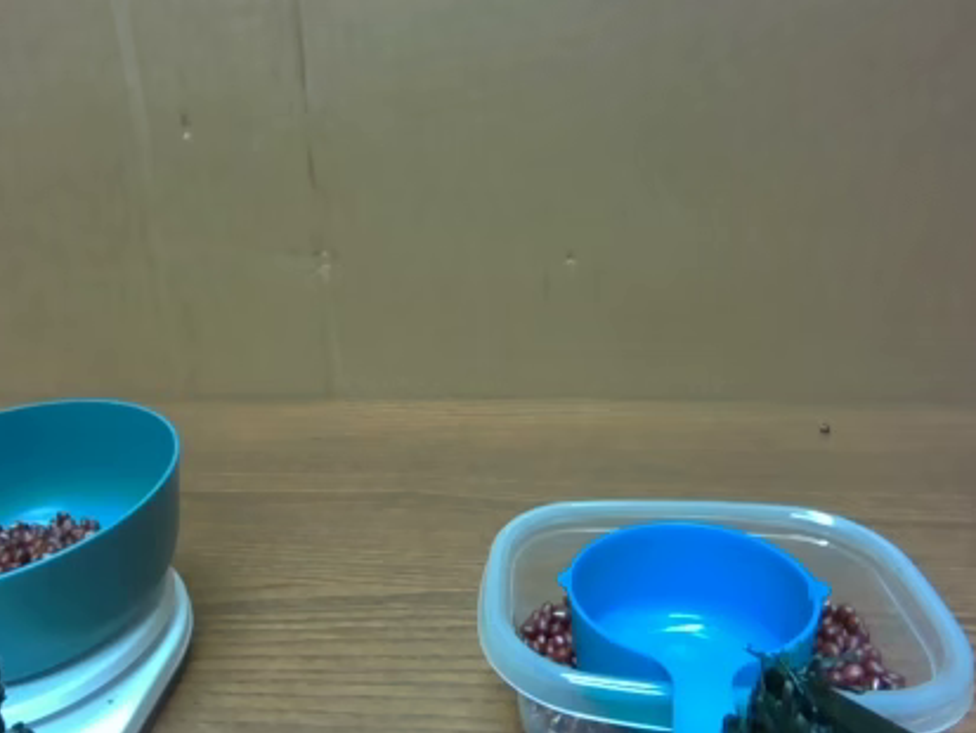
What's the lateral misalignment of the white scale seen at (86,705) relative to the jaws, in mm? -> left: 123
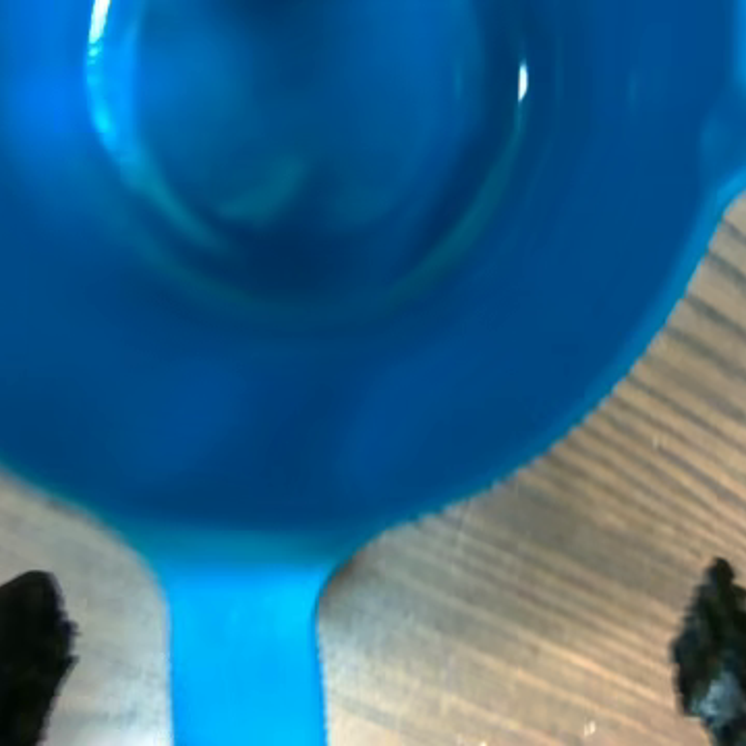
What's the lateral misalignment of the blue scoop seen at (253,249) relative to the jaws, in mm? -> left: 21
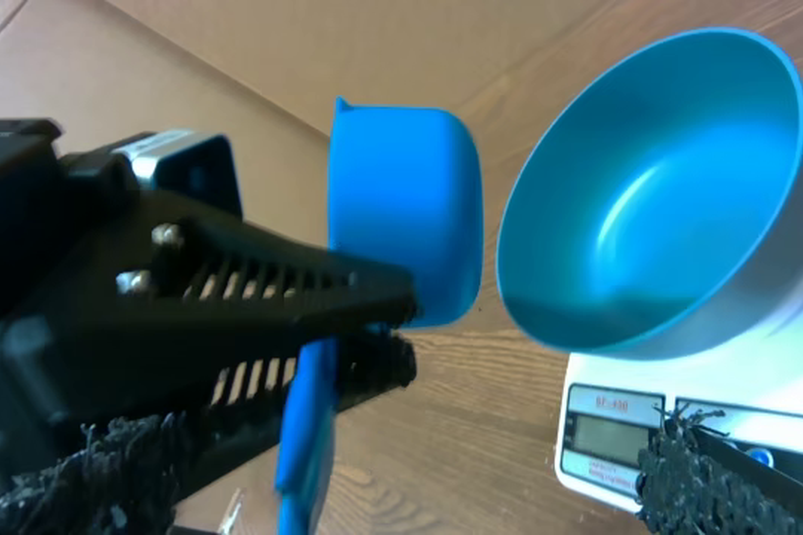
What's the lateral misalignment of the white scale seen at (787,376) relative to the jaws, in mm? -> right: 162
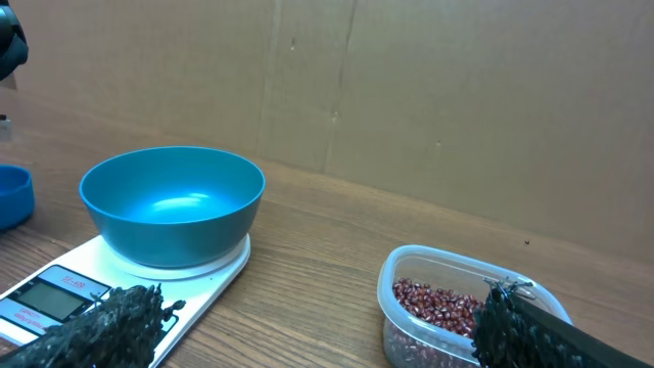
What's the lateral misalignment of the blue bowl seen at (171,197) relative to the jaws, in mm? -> left: 185
